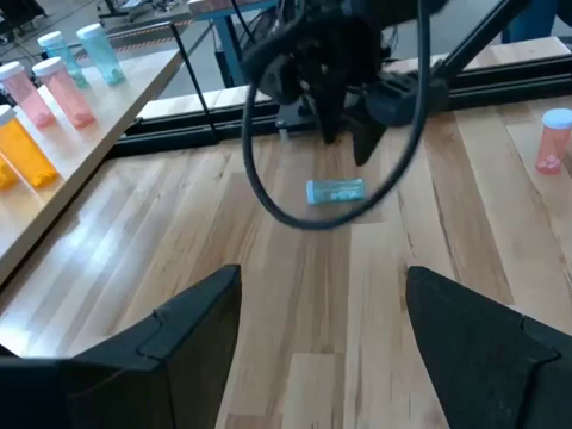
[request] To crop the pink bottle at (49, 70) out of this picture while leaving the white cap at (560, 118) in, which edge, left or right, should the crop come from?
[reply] left
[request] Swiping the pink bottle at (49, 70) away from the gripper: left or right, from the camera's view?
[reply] left
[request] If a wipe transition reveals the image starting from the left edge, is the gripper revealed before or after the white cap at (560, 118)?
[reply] before
